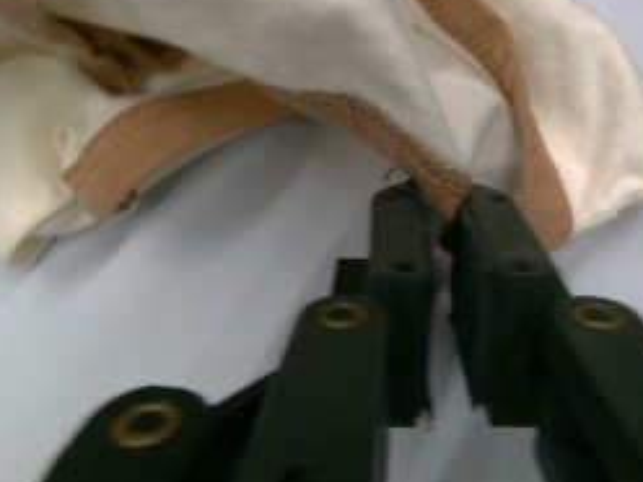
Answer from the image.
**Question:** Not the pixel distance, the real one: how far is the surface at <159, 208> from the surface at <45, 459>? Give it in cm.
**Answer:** 5.3 centimeters

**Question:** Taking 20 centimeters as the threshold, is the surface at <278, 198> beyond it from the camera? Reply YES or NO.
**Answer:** NO

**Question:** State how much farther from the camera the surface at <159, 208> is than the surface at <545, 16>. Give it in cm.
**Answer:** 2.6 centimeters

